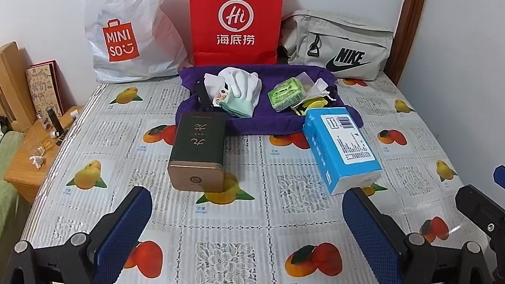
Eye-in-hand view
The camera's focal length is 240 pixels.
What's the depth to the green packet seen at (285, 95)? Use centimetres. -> The green packet seen at (285, 95) appears at a camera distance of 48.5 centimetres.
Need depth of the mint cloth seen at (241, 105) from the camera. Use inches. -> The estimated depth of the mint cloth seen at (241, 105) from the camera is 19.4 inches.
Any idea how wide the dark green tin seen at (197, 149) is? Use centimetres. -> The dark green tin seen at (197, 149) has a width of 7.8 centimetres.
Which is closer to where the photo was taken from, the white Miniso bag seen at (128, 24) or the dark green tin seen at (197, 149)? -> Between the dark green tin seen at (197, 149) and the white Miniso bag seen at (128, 24), the nearer to the camera turns out to be the dark green tin.
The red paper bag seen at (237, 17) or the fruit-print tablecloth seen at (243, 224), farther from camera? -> In this photo, of the red paper bag seen at (237, 17) and the fruit-print tablecloth seen at (243, 224), the more distant one is the red paper bag.
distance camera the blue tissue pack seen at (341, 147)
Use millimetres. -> Measured from the camera, the blue tissue pack seen at (341, 147) is 363 millimetres away.
